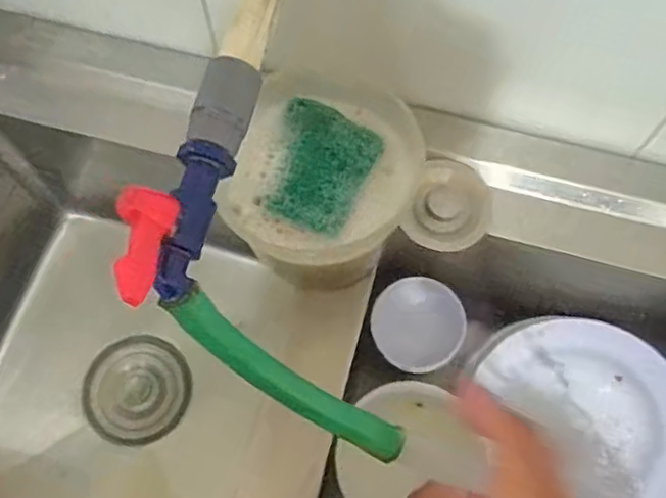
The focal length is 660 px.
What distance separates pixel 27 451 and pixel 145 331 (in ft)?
0.578

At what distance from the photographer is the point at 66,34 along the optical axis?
0.657 metres

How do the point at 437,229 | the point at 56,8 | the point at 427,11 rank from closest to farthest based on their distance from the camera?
the point at 427,11
the point at 437,229
the point at 56,8

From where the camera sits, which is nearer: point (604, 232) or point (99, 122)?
point (604, 232)

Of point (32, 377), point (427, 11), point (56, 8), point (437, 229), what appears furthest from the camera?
point (32, 377)

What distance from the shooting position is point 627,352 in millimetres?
701

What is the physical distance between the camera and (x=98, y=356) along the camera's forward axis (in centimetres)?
77.3

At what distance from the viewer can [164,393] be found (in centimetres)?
77.5

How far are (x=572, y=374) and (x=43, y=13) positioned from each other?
0.661m

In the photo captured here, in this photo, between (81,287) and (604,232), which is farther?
(81,287)

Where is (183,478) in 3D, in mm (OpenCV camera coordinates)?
(-172, 264, 763)

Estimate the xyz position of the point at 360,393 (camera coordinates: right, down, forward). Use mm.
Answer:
(27, 146, 667)

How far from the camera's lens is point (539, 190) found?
0.589 metres

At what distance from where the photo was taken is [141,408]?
77.1 cm

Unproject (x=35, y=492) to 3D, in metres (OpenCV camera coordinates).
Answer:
(-0.318, 0.260, 0.708)

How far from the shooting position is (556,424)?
28.84 inches

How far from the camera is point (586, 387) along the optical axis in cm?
72.1

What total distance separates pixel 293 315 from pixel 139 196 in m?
0.411

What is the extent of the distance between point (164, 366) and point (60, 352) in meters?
0.119

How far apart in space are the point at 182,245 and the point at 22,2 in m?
0.446

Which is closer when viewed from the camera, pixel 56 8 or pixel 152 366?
pixel 56 8

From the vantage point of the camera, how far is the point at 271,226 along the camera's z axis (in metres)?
0.491
